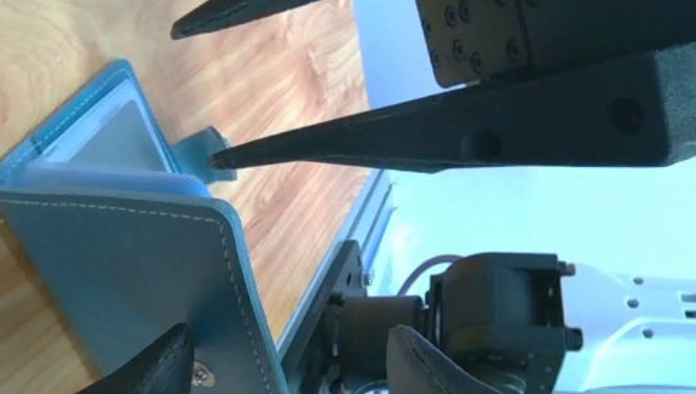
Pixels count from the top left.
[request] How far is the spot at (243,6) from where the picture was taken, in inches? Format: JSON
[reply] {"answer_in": 6.5}
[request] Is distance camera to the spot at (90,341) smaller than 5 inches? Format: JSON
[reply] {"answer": false}
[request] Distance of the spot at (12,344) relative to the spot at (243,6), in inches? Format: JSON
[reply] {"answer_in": 4.3}
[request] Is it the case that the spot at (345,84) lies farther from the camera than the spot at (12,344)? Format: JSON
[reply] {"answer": true}
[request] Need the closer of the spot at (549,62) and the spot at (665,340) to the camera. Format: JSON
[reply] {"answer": "spot at (549,62)"}
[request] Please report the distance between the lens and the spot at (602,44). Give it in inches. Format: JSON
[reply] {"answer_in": 5.6}
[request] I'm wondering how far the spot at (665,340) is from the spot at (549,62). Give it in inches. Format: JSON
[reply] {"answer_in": 9.5}
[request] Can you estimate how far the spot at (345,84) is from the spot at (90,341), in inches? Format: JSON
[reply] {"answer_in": 15.4}
